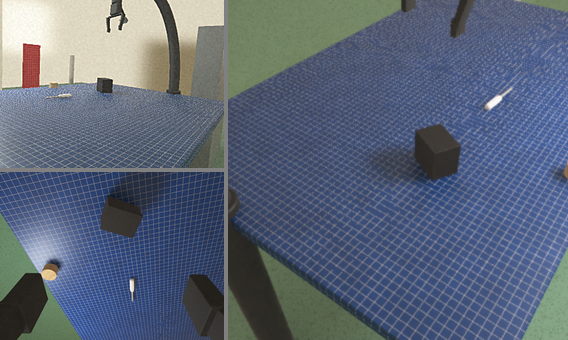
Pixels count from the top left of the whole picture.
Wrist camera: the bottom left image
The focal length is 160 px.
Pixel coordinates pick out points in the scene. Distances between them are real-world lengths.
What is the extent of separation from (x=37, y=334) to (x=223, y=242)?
92.23 inches

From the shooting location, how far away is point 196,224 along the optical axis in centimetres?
46.9

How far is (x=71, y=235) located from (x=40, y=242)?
101 mm

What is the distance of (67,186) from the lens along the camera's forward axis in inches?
15.19

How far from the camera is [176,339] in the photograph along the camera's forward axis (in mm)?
888

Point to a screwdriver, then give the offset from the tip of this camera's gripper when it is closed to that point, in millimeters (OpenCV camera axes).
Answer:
(132,287), offset (75, 100, 495)

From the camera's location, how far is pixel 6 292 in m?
1.592

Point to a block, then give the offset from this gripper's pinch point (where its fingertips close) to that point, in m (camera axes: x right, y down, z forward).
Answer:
(120, 217), offset (0.018, -0.108, 0.265)

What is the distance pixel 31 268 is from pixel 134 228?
1.322 m

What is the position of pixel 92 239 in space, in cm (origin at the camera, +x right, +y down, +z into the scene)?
(-5.8, -5.2, 47.7)

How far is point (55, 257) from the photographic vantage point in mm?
508

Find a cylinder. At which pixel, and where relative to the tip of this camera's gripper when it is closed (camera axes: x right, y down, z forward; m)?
[49, 272], offset (-0.201, 0.031, 0.406)

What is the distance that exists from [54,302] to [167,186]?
1.678 metres

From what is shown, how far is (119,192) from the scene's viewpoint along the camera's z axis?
403mm

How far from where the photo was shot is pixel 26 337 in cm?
211.1

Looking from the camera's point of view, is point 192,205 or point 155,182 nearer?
point 155,182

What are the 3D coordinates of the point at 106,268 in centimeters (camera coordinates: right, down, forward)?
(-1.9, 4.5, 55.0)

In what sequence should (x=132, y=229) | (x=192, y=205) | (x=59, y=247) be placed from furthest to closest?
(x=59, y=247) > (x=192, y=205) > (x=132, y=229)

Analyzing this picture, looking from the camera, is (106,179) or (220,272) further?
(220,272)

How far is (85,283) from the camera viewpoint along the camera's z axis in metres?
0.584
